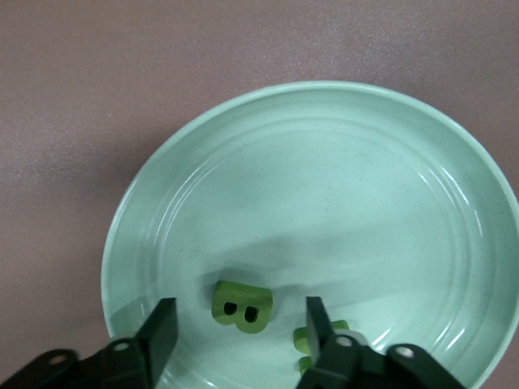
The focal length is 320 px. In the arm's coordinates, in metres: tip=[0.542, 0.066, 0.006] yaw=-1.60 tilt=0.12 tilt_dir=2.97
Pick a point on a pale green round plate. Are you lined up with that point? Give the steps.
Pale green round plate: at (389, 211)
Where the gripper would land: (240, 309)
Offset right in the image ≈ 0.077 m
Offset up in the image ≈ 0.051 m
Image right, in the arm's axes = (cos(yaw), sin(yaw)) = (cos(-1.60), sin(-1.60)) = (-0.029, -1.000)
Image up, in the arm's axes = (-sin(yaw), cos(yaw)) = (1.000, -0.029)
Move = offset right × image right + offset up × image up = 0.077 × (-0.029, -1.000) + 0.051 × (1.000, -0.029) = (0.049, -0.078) m
Goal = tip + move = (0.542, 0.066) + (0.049, -0.078) = (0.591, -0.012) m
Length of the move = √(0.049² + (-0.078)²) = 0.092 m
Lined up (within 0.02 m)? 0.092 ≥ 0.02, so no
